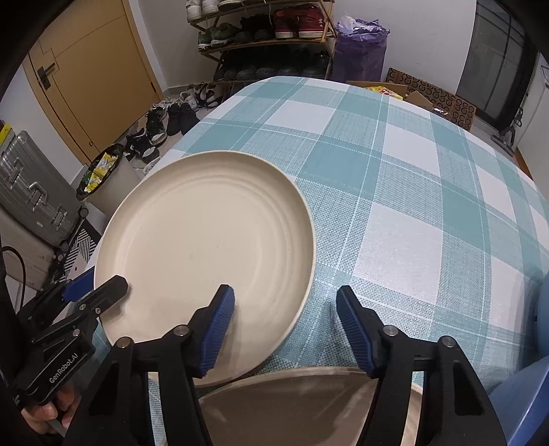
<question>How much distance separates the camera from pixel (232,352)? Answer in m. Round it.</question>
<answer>0.12 metres.</answer>
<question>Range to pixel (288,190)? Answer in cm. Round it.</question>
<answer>16 centimetres.</answer>
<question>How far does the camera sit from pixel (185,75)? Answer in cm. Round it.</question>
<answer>119 centimetres.</answer>
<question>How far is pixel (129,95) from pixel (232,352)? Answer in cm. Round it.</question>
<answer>196 centimetres.</answer>
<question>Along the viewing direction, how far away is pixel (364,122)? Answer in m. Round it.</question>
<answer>0.23 metres.</answer>
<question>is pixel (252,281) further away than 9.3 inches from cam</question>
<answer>No.</answer>
